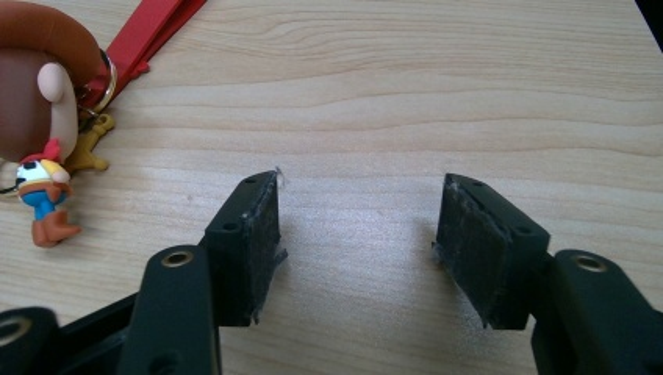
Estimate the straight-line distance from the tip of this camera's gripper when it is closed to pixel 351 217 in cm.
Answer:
0.4

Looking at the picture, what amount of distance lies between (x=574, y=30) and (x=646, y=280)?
0.121 metres

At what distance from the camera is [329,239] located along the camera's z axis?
0.358 feet

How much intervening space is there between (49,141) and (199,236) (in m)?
0.052

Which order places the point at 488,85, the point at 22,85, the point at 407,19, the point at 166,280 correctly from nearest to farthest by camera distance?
1. the point at 166,280
2. the point at 22,85
3. the point at 488,85
4. the point at 407,19

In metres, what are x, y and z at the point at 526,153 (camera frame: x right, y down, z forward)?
(0.073, -0.012, 0.127)

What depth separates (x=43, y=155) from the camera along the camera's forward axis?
0.100 m

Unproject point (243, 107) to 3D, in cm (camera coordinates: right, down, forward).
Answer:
(-3.5, -3.2, 13.6)

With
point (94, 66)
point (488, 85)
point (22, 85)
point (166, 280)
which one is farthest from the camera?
point (488, 85)

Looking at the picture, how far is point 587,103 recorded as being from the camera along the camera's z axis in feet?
0.457

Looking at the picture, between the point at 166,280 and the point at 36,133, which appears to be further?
the point at 36,133

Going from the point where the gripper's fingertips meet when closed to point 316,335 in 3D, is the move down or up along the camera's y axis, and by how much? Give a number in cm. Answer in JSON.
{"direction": "down", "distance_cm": 3.5}

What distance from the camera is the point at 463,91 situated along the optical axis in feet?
0.465

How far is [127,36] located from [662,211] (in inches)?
8.47

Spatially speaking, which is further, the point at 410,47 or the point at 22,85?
the point at 410,47

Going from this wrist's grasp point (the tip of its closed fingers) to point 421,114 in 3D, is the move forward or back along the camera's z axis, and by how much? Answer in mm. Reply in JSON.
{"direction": "forward", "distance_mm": 23}

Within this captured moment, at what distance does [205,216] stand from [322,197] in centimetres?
3.9

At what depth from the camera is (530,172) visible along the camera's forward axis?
122 mm

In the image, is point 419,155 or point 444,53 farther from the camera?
point 444,53

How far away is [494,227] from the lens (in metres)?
0.069

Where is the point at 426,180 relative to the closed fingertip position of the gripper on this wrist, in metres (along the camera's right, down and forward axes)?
(0.025, -0.009, 0.008)

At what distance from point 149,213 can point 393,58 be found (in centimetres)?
11.7

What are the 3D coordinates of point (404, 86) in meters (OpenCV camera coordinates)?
(0.031, -0.042, 0.143)

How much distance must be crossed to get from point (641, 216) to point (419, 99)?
0.284ft

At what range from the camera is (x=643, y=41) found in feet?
0.521

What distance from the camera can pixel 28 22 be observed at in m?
0.099

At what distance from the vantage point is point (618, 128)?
0.133 metres
